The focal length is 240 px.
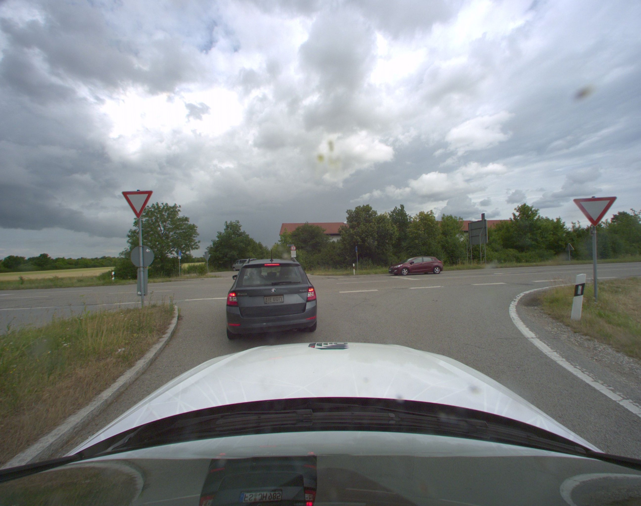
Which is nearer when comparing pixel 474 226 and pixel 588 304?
pixel 588 304

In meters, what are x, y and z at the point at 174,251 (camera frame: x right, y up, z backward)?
(-16.78, 0.05, -26.71)

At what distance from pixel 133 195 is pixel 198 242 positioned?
25.2m

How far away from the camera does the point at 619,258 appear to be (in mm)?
27569

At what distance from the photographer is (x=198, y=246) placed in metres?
29.3

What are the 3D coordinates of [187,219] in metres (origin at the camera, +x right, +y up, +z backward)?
(-16.51, 3.83, -28.77)

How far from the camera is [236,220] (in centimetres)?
4596

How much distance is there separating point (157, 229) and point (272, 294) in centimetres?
2871

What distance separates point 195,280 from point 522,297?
24118 mm

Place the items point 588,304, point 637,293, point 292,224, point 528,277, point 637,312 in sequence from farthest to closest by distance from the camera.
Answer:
point 292,224 → point 528,277 → point 637,293 → point 637,312 → point 588,304

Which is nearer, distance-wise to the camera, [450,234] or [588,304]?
[588,304]

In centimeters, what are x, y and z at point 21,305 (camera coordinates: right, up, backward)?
(-1149, -203, -907)

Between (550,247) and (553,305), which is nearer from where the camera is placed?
(553,305)

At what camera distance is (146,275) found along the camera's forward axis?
26181 mm

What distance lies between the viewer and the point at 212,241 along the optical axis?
4271 cm

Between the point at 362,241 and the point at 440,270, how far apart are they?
40.1 feet

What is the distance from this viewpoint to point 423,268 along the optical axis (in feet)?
60.8

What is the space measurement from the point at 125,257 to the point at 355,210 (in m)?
27.5

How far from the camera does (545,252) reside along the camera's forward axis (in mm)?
32152

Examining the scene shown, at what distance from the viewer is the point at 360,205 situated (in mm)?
31004

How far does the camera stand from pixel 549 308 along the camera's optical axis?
18.9ft

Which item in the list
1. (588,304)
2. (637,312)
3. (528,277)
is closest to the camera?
(588,304)

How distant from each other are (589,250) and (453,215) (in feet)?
57.8
